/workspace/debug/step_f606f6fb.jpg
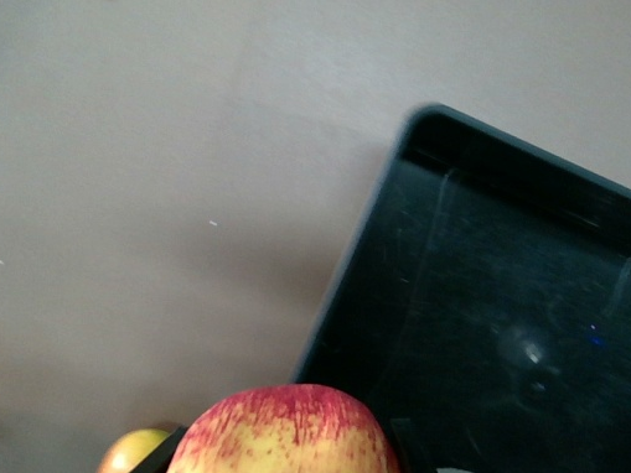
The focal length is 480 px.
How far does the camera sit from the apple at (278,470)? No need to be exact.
10 cm.
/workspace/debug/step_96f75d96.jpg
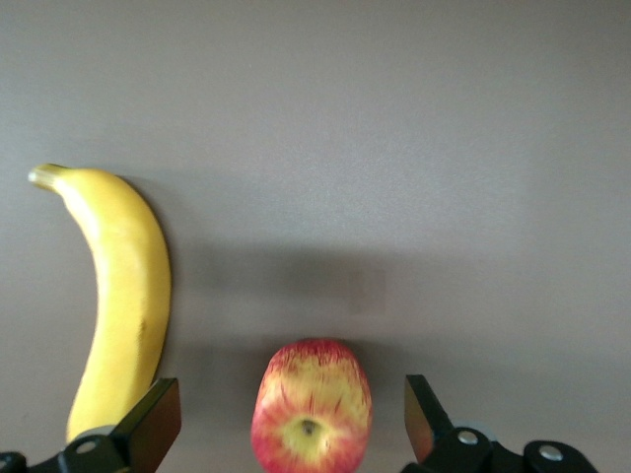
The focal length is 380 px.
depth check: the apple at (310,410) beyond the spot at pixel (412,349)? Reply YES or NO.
NO.
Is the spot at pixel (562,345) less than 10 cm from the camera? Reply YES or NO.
NO.
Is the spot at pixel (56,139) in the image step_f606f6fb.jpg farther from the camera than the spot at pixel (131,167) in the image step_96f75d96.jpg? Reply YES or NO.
YES.
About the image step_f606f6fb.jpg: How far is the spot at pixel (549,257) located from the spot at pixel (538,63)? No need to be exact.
12 cm.
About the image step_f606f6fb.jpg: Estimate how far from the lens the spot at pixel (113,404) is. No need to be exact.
33 cm.
